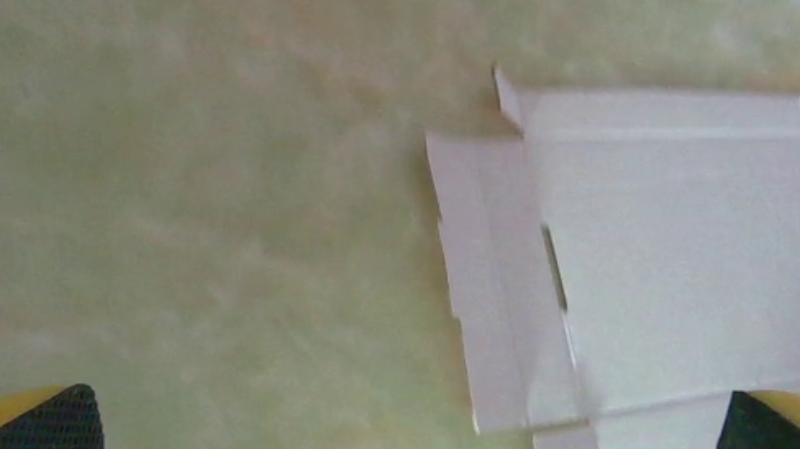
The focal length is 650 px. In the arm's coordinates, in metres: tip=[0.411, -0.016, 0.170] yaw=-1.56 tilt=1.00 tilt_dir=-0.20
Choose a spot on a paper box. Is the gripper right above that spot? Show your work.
Paper box: at (659, 253)
Spot straight below the gripper: (272, 443)
Error right in the image: about 0.177 m
Error up in the image: about 0.092 m
Image right, in the arm's axes = (cos(yaw), sin(yaw)) = (cos(-1.56), sin(-1.56)) = (0.011, -1.000)
Image up, in the arm's axes = (-sin(yaw), cos(yaw)) = (1.000, 0.011)
Move = error right * image right + error up * image up = 0.177 * (0.011, -1.000) + 0.092 * (1.000, 0.011) = (0.094, -0.176) m
New position = tip + move = (0.411, -0.016) + (0.094, -0.176) = (0.505, -0.192) m
Length of the move = sqrt(0.094^2 + (-0.176)^2) = 0.200 m
Lined up (within 0.02 m)? 0.200 >= 0.02, so no
